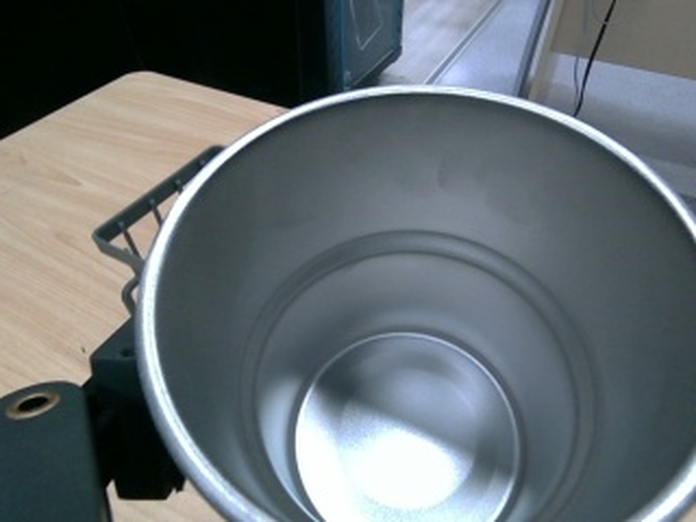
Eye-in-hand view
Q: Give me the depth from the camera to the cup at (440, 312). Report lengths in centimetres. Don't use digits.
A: ten centimetres
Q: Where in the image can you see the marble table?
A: marble table not visible
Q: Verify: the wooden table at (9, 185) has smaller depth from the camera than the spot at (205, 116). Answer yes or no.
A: yes
